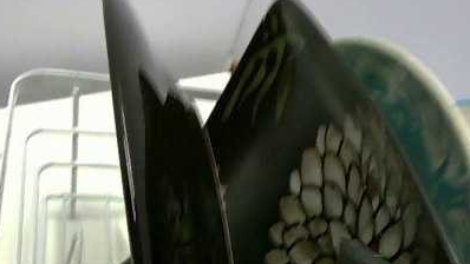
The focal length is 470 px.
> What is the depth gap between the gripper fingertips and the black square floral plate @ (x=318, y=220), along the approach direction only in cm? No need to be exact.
3 centimetres
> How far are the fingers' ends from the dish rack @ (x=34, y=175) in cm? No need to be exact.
27 centimetres
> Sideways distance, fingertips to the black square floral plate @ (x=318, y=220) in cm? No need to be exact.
Right 3 centimetres
